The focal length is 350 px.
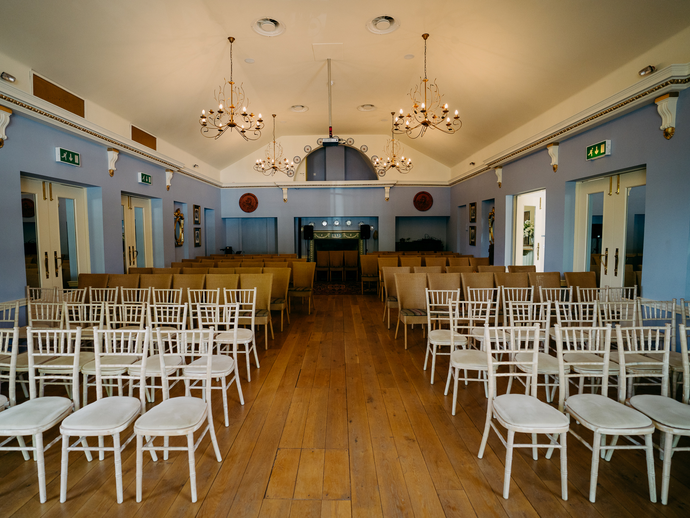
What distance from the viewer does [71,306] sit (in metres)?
3.91

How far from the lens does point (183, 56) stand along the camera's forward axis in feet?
18.0

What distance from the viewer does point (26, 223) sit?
5.00 m

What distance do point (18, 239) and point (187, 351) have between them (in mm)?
3284

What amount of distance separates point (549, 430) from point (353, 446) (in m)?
1.28

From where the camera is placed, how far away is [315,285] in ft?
35.2

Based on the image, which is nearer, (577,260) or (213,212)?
(577,260)

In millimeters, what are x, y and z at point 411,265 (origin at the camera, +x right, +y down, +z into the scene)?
(1526, 156, 8173)

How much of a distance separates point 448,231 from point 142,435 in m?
12.0

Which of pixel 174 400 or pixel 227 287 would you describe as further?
pixel 227 287

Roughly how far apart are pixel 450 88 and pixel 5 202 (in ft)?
23.5

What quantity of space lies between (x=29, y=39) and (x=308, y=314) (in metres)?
5.54

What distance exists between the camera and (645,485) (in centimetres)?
221

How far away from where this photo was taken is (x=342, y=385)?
3653 millimetres

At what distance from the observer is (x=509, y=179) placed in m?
8.25

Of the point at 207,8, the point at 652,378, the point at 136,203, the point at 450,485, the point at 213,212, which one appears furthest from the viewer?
the point at 213,212

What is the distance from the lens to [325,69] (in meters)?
6.92

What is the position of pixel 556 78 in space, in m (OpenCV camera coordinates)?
(3.22, -2.75, 5.50)

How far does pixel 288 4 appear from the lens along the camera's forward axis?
476 cm

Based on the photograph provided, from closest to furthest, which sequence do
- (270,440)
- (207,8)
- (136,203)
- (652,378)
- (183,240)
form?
1. (270,440)
2. (652,378)
3. (207,8)
4. (136,203)
5. (183,240)

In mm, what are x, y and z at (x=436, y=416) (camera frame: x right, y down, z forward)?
(776, 1335, 3025)

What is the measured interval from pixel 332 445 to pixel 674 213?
15.0ft

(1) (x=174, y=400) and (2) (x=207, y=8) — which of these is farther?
(2) (x=207, y=8)
